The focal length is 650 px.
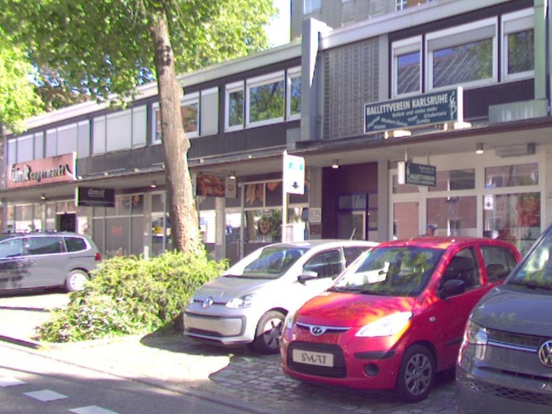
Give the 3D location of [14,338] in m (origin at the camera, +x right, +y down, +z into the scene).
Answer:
(-3.95, 1.98, 10.72)

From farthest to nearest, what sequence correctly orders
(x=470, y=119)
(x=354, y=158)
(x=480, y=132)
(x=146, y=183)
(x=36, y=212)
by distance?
1. (x=36, y=212)
2. (x=146, y=183)
3. (x=354, y=158)
4. (x=470, y=119)
5. (x=480, y=132)

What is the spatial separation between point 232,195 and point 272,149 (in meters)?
2.00

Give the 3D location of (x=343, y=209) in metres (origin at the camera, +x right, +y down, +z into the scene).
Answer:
(2.05, 0.08, 19.63)

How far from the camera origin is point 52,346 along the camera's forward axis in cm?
1061

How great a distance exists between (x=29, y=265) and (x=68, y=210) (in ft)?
41.9

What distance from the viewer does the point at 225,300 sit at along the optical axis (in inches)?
351

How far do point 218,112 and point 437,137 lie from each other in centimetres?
1106

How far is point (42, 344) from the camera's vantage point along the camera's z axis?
1059cm

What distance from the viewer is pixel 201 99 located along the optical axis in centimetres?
2382

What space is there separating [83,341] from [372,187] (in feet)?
32.7

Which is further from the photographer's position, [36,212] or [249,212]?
[36,212]

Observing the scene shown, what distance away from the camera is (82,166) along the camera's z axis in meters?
30.3

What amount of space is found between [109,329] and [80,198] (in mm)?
17020

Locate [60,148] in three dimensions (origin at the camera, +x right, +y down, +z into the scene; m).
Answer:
(-9.66, -2.59, 31.92)

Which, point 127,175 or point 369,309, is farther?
point 127,175

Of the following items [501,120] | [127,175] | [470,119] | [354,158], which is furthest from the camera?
[127,175]

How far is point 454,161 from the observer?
51.1 ft

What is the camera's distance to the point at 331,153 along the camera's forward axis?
52.2ft

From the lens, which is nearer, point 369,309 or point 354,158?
point 369,309

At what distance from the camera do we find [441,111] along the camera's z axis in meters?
13.6

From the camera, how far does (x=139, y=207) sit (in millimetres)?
26613

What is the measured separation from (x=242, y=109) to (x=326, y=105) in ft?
16.0
